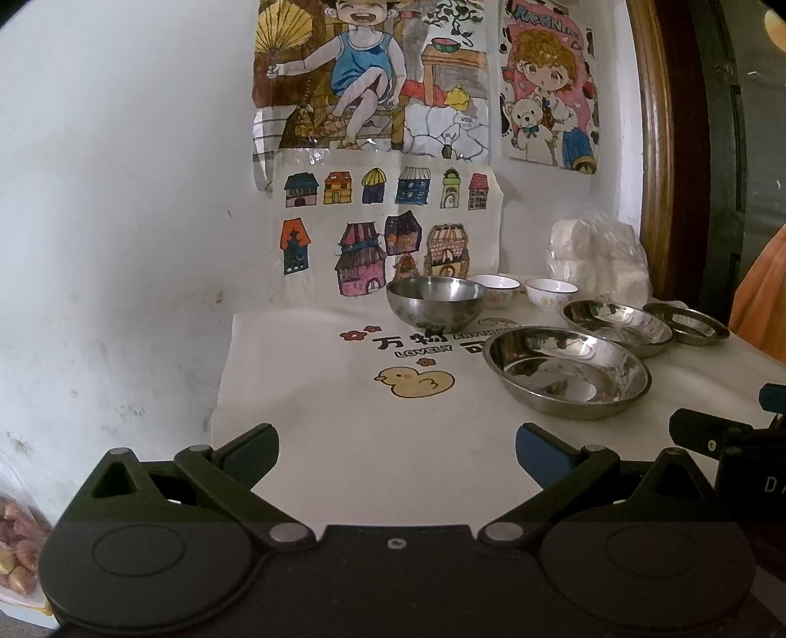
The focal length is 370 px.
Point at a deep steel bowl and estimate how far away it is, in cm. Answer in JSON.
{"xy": [435, 302], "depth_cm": 39.9}
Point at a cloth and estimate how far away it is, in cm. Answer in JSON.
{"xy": [320, 392], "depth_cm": 31.6}
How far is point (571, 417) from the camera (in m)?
0.271
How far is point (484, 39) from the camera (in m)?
0.460
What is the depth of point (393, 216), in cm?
53.2
